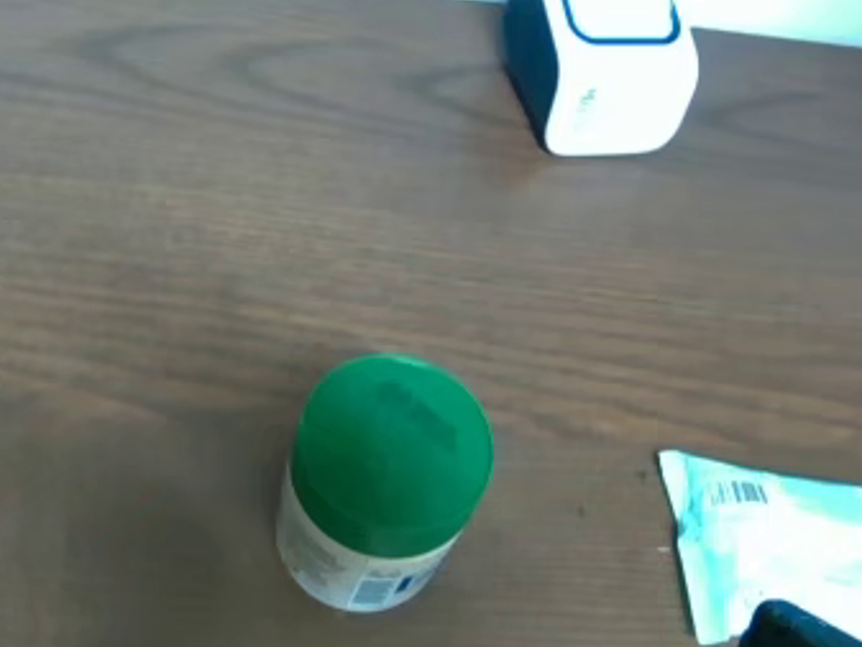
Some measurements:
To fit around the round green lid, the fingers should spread 6.3 centimeters.
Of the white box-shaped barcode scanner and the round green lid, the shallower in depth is the round green lid.
